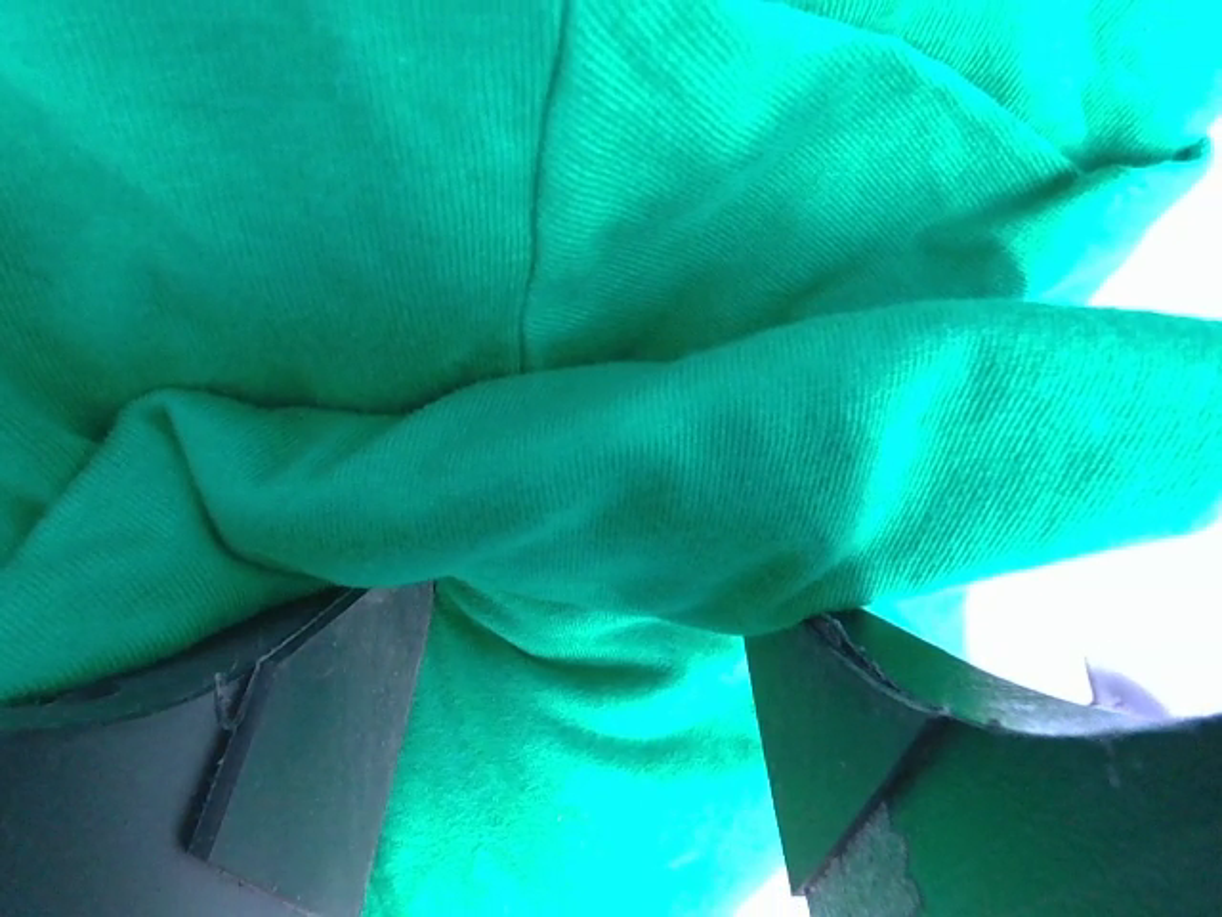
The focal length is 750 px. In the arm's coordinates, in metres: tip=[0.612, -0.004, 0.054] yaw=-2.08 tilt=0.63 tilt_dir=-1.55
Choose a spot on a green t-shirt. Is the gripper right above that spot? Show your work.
Green t-shirt: pixel (575, 287)
Where the gripper would land: (581, 553)
Offset right in the image ≈ -0.010 m
Offset up in the image ≈ 0.062 m
Image right, in the arm's axes = (cos(yaw), sin(yaw)) = (cos(-2.08), sin(-2.08)) = (-0.487, -0.873)
Image up, in the arm's axes = (-sin(yaw), cos(yaw)) = (0.873, -0.487)
Move = offset right × image right + offset up × image up = -0.010 × (-0.487, -0.873) + 0.062 × (0.873, -0.487) = (0.059, -0.021) m
Goal = tip + move = (0.612, -0.004) + (0.059, -0.021) = (0.671, -0.025) m
Length of the move = √(0.059² + (-0.021)²) = 0.063 m
Lined up (within 0.02 m)? 0.063 ≥ 0.02, so no
